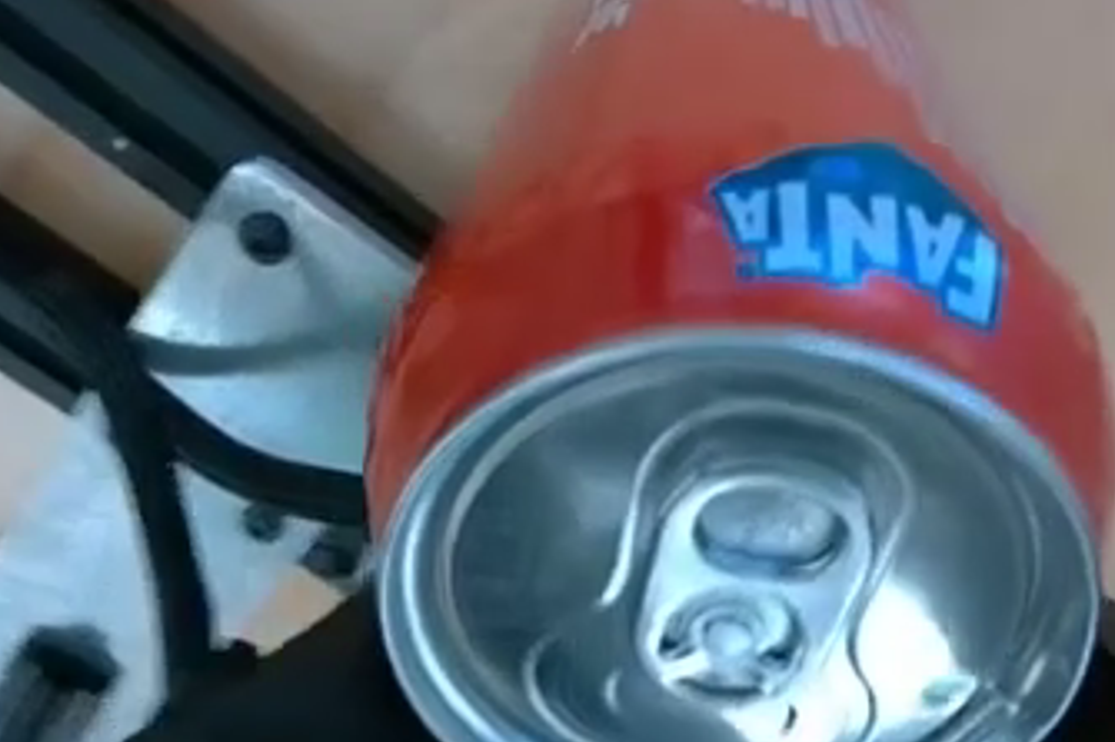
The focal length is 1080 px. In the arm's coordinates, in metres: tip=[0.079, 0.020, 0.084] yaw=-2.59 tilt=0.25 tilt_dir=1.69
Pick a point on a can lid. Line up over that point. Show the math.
Can lid: at (743, 590)
Going straight down, the gripper lands at: (703, 234)
Offset right in the image ≈ 0.003 m
Offset up in the image ≈ 0.028 m (measured parallel to the ground, though from here the point appears below the landing spot)
Image right, in the arm's axes = (cos(yaw), sin(yaw)) = (cos(-2.59), sin(-2.59)) = (-0.852, -0.524)
Image up, in the arm's axes = (-sin(yaw), cos(yaw)) = (0.524, -0.852)
Move = offset right × image right + offset up × image up = 0.003 × (-0.852, -0.524) + 0.028 × (0.524, -0.852) = (0.012, -0.025) m
New position = tip + move = (0.079, 0.020) + (0.012, -0.025) = (0.091, -0.005) m
Length of the move = √(0.012² + (-0.025)²) = 0.028 m
Lined up to begin with (within 0.02 m)? 0.028 ≥ 0.02, so no
